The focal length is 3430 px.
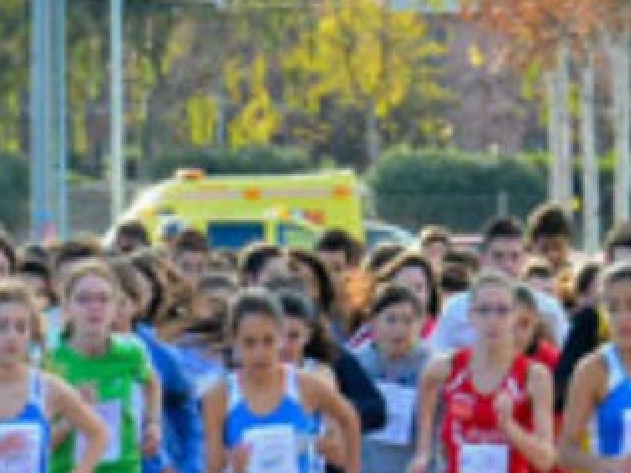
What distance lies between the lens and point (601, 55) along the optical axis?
6052 centimetres

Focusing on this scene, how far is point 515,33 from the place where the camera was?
53.8 metres

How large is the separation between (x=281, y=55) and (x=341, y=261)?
51.6 metres

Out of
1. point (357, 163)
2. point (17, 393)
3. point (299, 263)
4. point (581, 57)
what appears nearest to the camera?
point (17, 393)

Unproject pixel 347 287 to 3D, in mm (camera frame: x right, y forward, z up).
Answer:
(147, 15826, -235)

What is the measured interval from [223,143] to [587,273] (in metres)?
56.8

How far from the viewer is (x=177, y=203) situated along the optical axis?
1207 inches

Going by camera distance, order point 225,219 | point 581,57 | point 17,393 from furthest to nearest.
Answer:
1. point 581,57
2. point 225,219
3. point 17,393

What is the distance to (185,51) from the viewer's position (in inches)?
2738

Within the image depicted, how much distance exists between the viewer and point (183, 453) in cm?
1373

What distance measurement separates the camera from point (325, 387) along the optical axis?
11.5m

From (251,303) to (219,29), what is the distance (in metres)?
58.2

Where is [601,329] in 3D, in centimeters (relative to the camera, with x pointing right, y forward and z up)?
(108, 1299, -35)

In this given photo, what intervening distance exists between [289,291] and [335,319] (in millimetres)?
2098

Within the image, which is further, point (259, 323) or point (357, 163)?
point (357, 163)

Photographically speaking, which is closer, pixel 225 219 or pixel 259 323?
pixel 259 323

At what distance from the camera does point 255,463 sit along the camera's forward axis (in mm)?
11207

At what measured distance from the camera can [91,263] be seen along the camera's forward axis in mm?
12045

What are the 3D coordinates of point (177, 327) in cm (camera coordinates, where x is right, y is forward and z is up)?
(-57, 1413, -38)

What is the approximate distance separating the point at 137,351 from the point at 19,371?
121 centimetres

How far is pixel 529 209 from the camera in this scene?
63129 millimetres

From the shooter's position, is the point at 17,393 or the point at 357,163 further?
the point at 357,163

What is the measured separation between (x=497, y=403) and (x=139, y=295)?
7.83ft
